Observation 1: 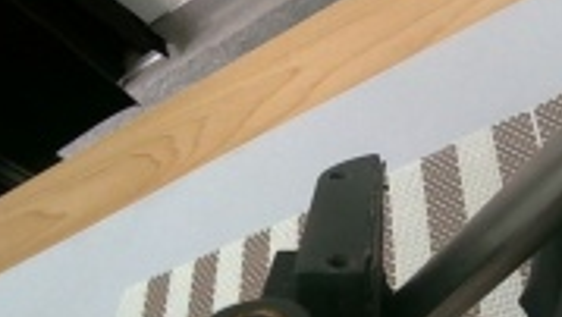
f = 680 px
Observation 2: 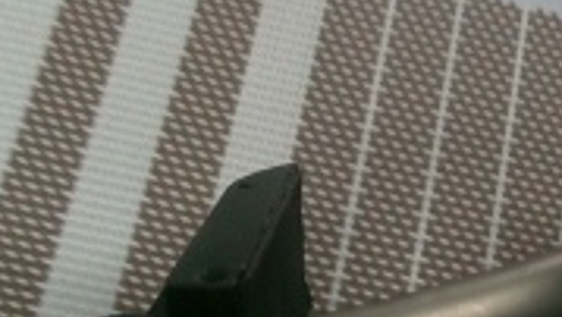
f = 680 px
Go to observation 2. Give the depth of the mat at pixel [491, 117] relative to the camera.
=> About 12.3 centimetres.
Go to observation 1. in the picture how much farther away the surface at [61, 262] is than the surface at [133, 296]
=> About 5.2 centimetres.
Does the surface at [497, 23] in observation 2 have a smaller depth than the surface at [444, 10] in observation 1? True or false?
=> True.
